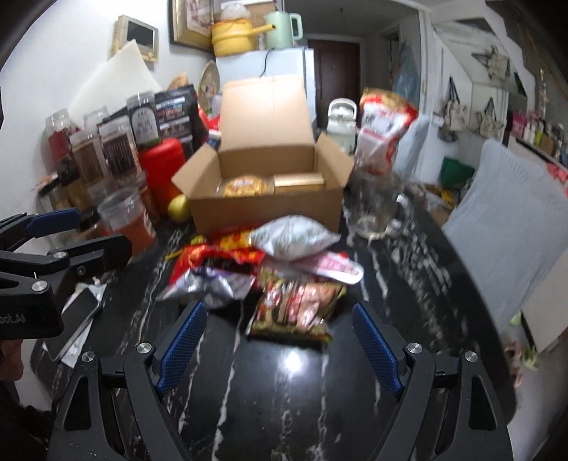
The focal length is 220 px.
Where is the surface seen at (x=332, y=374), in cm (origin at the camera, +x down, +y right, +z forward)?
(13.3, 5.3, 18.6)

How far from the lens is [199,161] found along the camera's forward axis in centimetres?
38.7

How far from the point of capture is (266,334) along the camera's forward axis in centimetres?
21.5

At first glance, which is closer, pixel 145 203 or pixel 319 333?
pixel 319 333

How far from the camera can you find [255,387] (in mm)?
181

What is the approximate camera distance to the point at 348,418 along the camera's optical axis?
14.7cm

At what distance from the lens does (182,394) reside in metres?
0.169

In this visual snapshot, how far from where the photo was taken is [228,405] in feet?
0.537

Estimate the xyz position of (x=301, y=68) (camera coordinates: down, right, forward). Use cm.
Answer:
(-88.0, 10.9, 84.7)

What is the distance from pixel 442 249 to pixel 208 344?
39.4 cm

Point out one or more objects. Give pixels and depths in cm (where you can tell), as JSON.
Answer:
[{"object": "dark packet", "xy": [298, 309], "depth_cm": 21.5}, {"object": "round waffle pack", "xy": [243, 186], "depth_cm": 43.9}, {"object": "silver bag", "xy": [293, 238], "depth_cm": 25.2}, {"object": "gold box", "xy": [299, 180], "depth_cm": 42.4}, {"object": "glass mug", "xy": [376, 206]}, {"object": "phone", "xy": [75, 319]}]

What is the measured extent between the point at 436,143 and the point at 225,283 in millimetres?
2266

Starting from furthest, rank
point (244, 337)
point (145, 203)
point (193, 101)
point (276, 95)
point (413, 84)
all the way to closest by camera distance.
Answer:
1. point (413, 84)
2. point (276, 95)
3. point (193, 101)
4. point (145, 203)
5. point (244, 337)

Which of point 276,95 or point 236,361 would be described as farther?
point 276,95

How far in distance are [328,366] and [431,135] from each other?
7.202ft

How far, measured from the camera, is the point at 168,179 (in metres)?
0.381

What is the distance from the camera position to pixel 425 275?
27.2 centimetres

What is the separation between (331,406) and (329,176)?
1.167 ft
